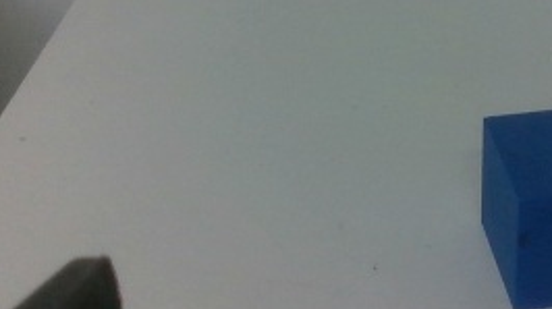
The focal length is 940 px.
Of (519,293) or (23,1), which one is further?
(23,1)

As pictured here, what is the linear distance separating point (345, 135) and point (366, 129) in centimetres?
1.0

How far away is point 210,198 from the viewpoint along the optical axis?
1.344 ft

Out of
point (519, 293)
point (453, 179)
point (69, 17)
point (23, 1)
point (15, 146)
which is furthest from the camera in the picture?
point (23, 1)

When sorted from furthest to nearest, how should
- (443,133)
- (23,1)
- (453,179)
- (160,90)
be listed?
1. (23,1)
2. (160,90)
3. (443,133)
4. (453,179)

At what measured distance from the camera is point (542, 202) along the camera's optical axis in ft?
0.984

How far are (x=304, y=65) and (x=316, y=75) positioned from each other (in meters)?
0.013

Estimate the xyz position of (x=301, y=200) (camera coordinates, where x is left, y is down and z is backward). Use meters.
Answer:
(-0.011, 0.019, -0.401)

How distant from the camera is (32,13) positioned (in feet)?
2.301

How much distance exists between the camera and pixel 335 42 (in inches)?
20.21

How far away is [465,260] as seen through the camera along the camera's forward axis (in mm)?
358

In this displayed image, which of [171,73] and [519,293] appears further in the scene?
[171,73]

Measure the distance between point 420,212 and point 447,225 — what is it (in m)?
0.014

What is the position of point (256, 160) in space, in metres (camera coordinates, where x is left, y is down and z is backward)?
(0.009, 0.003, -0.428)

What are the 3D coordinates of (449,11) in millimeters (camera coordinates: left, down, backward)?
(-99, -82, -530)

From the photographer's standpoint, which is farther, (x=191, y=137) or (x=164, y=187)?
(x=191, y=137)

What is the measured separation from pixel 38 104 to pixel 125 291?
0.521ft

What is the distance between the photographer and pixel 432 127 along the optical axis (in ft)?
1.422

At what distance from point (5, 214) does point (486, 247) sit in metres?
0.203

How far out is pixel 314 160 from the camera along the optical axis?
1.386 ft

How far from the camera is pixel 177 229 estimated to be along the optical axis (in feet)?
1.295

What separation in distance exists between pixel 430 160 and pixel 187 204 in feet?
0.350

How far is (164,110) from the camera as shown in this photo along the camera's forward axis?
1.548 ft
